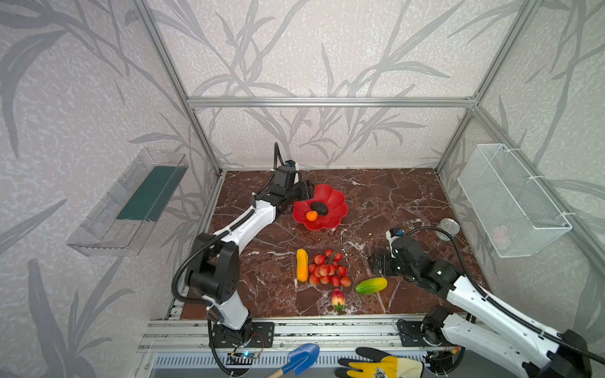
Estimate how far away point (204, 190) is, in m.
1.157
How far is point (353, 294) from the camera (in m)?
0.841
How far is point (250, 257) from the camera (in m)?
0.930
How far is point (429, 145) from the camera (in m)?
1.172
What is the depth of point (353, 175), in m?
1.216
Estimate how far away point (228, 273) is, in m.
0.464
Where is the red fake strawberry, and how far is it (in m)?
(338, 299), 0.784 m
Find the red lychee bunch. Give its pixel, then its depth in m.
(325, 269), 0.816 m
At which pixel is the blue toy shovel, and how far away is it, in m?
(302, 356), 0.716 m
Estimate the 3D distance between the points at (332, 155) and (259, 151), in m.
0.382
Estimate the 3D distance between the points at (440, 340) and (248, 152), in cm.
108.1
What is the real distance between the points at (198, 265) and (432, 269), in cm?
53.7
